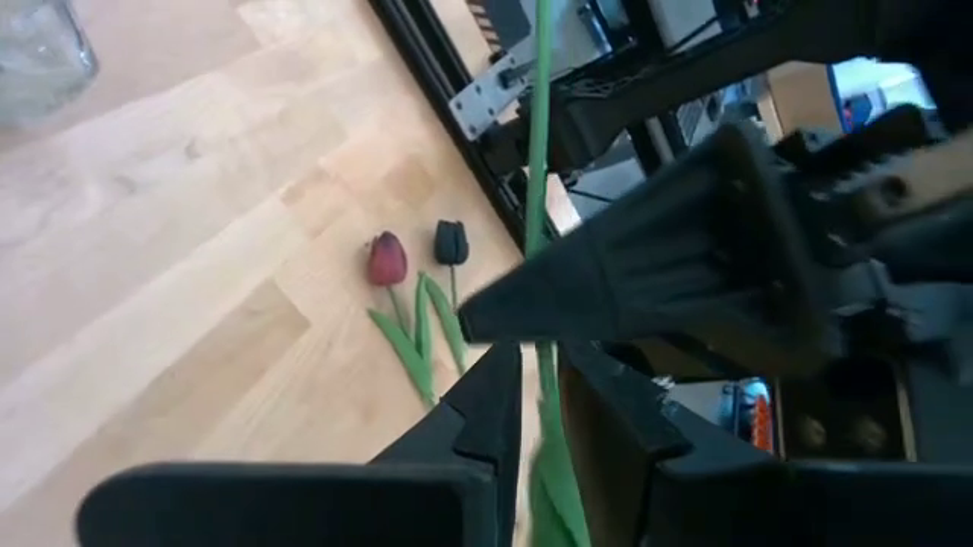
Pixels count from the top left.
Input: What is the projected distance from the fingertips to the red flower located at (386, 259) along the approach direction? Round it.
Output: 31cm forward.
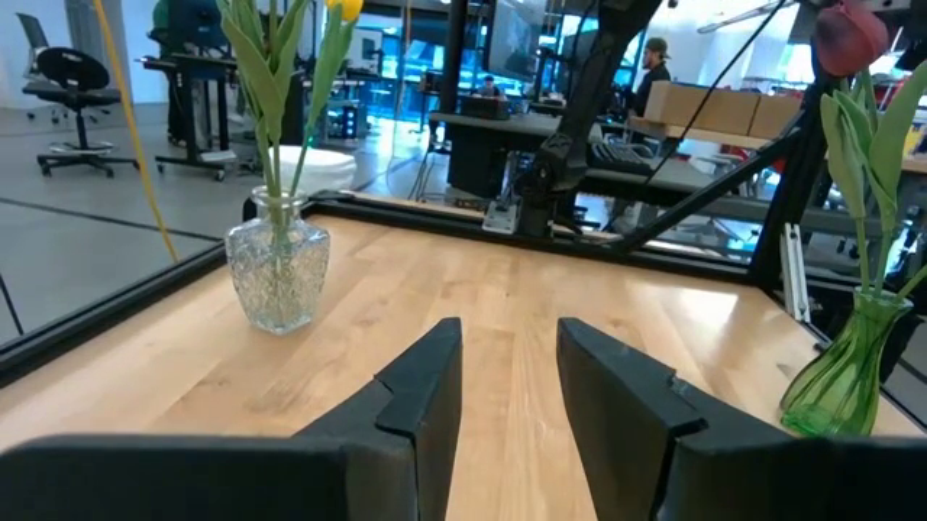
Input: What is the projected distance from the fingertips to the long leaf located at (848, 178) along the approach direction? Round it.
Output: 25cm forward.
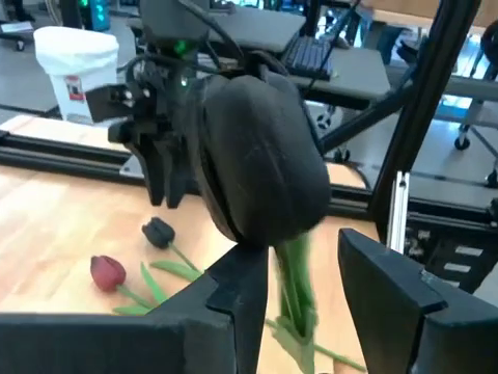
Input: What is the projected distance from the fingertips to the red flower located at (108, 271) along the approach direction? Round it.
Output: 24cm forward.
